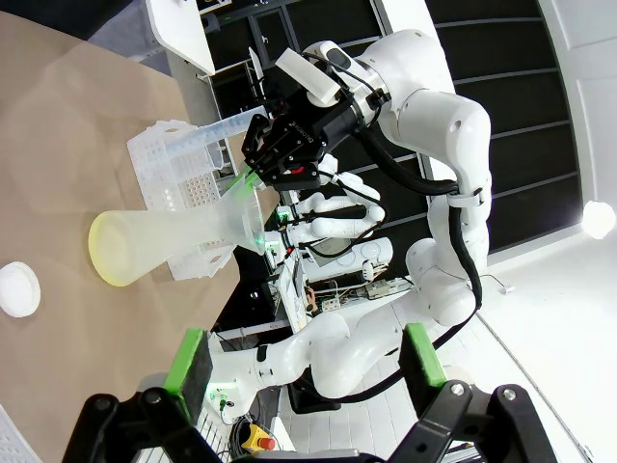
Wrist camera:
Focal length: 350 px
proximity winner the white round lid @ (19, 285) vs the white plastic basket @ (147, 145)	The white round lid
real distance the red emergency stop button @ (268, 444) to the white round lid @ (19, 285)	33.2 in
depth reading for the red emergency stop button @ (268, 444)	34.4 in
